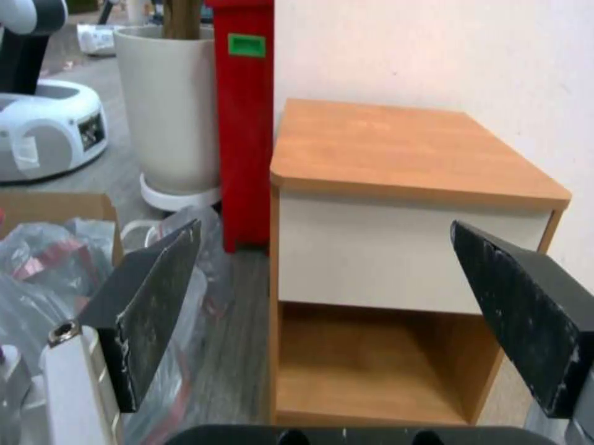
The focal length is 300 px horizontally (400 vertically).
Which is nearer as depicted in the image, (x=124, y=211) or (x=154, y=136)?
(x=154, y=136)

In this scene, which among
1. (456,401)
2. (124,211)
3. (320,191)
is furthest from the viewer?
(124,211)

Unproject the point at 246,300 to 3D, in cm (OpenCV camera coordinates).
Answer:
(-14.9, 16.5, 88.1)

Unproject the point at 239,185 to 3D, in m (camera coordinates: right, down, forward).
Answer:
(-0.181, -0.092, 0.945)

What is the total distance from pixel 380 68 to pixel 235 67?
0.386m

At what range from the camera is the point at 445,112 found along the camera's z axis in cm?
64.4

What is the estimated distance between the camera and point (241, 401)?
66.5 centimetres

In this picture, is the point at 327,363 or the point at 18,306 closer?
the point at 18,306

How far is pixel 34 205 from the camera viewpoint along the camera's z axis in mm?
769

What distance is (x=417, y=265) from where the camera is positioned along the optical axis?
0.426 metres

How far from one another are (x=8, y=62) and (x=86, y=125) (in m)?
0.393

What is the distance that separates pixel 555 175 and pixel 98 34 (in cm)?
457.5

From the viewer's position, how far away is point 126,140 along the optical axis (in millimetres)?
1706

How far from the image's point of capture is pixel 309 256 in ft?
1.396

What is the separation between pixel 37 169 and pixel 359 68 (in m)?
1.398

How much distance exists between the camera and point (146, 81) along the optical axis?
0.908 meters

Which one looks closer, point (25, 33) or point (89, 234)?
point (89, 234)

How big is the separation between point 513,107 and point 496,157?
0.318 metres

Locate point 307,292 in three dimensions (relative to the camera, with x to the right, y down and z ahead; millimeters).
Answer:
(15, 76, 455)

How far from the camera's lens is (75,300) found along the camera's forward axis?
48.8 cm

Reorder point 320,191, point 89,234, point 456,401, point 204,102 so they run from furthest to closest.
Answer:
point 204,102
point 89,234
point 456,401
point 320,191

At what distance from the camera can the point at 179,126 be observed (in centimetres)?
96.1

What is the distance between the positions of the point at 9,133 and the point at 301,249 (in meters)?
1.442
